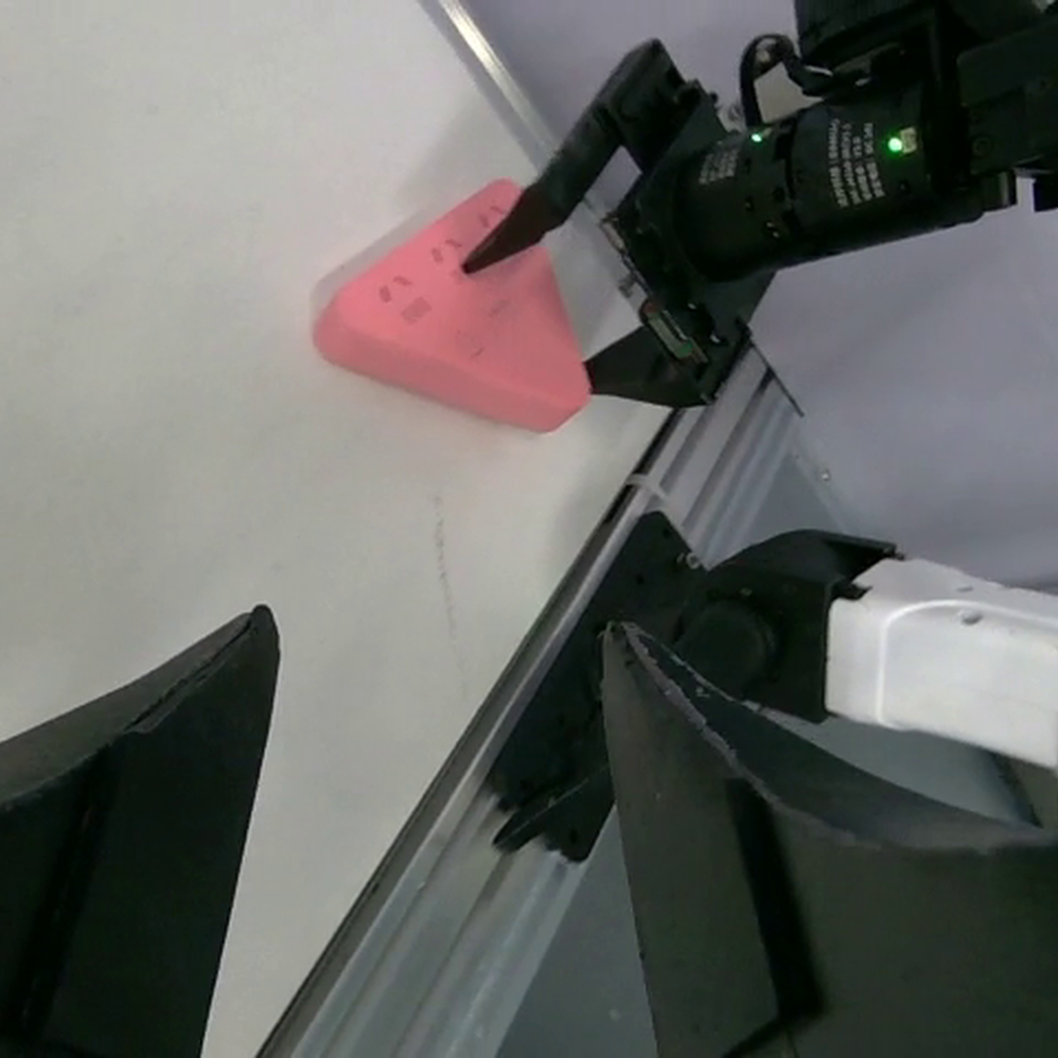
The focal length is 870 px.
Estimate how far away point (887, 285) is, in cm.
54.7
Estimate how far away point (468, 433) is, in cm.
44.7
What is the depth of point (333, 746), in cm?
36.6
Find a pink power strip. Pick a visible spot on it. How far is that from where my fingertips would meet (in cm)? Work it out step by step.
Where the fingertips would meet: at (438, 637), depth ≈ 14.9 cm
Pink power strip: at (483, 342), depth ≈ 41.2 cm
Ahead = object depth - fingertip depth = 41.2 - 14.9 = 26.3 cm
Right of the fingertips ≈ 1.1 cm
Down from the fingertips ≈ -10.9 cm
Distance = √(ahead² + right² + down²) = √(26.3² + 1.1² + (-10.9)²) = 28.5 cm
